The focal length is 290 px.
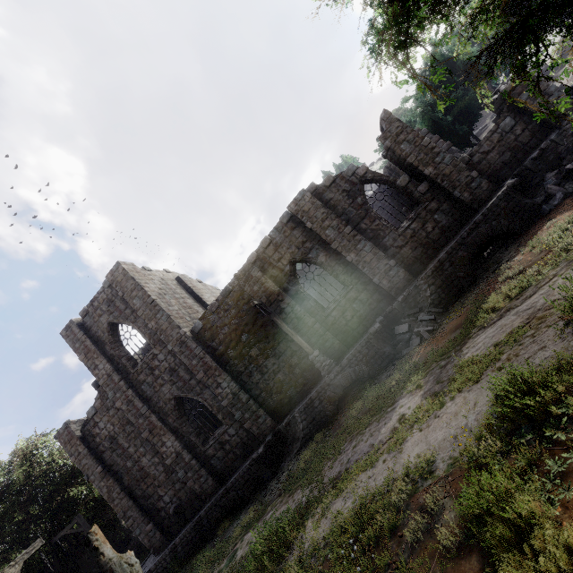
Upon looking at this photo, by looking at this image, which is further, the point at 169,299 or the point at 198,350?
the point at 169,299

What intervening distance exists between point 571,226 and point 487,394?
6.45 meters

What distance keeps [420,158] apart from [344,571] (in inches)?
587

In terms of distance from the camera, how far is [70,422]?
684 inches

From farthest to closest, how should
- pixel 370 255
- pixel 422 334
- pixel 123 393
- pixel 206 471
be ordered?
pixel 123 393, pixel 206 471, pixel 370 255, pixel 422 334

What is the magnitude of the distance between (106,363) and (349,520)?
1599cm

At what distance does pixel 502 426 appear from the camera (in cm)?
483

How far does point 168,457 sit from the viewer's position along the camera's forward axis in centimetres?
1574

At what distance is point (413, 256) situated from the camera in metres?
13.8

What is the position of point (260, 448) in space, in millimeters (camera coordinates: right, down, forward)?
(-1274, 7796, 13820)

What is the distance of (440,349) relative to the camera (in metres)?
9.18

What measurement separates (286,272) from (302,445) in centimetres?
815

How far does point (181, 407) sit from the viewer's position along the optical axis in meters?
16.3

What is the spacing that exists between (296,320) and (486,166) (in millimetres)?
11448

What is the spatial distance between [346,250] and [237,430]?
11.1 meters

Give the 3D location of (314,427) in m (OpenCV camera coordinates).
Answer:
(1.24, 6.22, 12.64)

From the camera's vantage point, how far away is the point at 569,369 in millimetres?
4609

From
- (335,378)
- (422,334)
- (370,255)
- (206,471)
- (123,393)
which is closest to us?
(422,334)

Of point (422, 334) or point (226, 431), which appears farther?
point (226, 431)

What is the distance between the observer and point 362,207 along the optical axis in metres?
14.3

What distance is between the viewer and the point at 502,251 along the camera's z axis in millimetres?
11469

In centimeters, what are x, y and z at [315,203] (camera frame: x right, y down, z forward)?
(147, -417, 1444)

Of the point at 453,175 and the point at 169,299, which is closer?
the point at 453,175
